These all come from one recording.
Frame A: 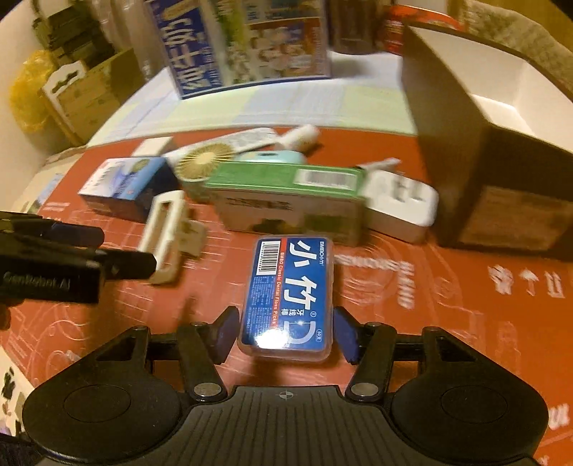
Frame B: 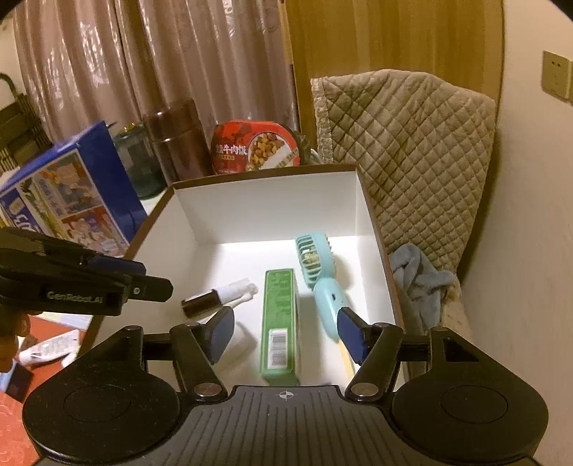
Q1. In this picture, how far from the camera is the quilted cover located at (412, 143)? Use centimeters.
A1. ~47.5 centimeters

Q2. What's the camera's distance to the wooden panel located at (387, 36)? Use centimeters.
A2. ~37.5 centimeters

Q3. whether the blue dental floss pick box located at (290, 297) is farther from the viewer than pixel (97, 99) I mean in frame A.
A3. no

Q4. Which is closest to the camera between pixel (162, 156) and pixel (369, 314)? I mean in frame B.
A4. pixel (369, 314)

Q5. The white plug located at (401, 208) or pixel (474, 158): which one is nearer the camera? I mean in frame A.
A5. pixel (474, 158)

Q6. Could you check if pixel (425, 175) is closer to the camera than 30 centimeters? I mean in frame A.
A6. yes

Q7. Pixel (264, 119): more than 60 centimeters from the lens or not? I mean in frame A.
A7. no

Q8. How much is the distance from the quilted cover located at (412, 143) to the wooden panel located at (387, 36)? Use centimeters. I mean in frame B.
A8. ~23.3 centimeters

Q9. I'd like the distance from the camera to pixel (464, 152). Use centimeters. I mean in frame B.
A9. ~45.8 centimeters

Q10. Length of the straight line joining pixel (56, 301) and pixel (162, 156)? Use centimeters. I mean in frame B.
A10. ~43.9 centimeters

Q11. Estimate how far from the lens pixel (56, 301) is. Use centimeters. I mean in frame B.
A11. ~9.7 centimeters

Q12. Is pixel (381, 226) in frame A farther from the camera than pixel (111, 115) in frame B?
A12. no

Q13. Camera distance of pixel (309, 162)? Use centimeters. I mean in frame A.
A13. ~27.2 centimeters

